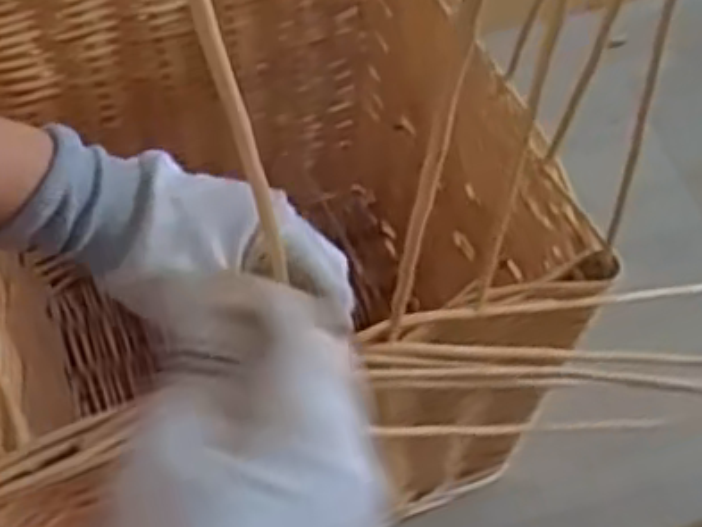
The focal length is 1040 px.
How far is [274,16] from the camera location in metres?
0.688

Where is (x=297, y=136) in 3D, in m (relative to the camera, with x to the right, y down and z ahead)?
(-0.043, -0.101, 0.826)

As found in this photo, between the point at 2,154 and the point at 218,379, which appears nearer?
the point at 218,379

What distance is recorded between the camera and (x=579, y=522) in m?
0.811

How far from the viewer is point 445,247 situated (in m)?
0.688

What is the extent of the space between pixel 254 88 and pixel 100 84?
0.115 metres

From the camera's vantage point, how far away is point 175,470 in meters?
0.308

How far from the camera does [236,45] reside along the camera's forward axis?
69.4 centimetres

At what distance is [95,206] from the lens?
42.2 centimetres

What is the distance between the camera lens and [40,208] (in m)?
0.410

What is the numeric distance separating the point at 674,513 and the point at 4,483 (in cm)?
53.2

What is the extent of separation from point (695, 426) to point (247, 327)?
0.583 meters

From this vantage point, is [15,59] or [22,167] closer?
[22,167]

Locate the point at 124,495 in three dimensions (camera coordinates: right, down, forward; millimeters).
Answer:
(-68, 69, 311)

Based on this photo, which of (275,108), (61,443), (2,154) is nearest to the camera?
(2,154)

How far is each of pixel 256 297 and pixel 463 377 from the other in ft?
0.592

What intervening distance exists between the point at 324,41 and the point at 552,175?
0.868 feet

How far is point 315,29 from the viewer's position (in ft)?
2.356

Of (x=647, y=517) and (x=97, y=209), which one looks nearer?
(x=97, y=209)

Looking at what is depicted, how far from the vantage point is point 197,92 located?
715mm

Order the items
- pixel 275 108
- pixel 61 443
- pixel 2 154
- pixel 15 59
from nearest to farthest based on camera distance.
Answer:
pixel 2 154, pixel 61 443, pixel 15 59, pixel 275 108

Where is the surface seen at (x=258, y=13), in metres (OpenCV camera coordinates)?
(-0.061, -0.164, 0.679)

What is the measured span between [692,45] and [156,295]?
73.4cm
